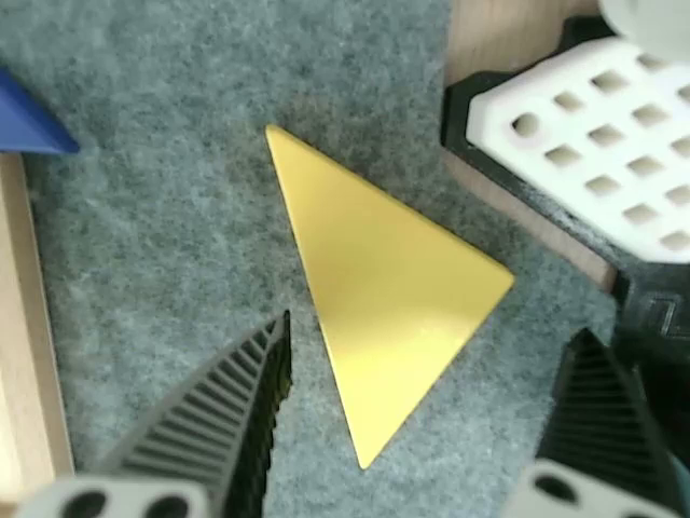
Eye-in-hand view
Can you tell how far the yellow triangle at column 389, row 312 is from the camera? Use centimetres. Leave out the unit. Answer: 12.3
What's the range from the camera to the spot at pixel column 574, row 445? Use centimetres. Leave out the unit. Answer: 8.4
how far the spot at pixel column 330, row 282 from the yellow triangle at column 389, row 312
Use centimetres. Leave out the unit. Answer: 1.7
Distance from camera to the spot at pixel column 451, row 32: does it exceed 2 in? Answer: yep
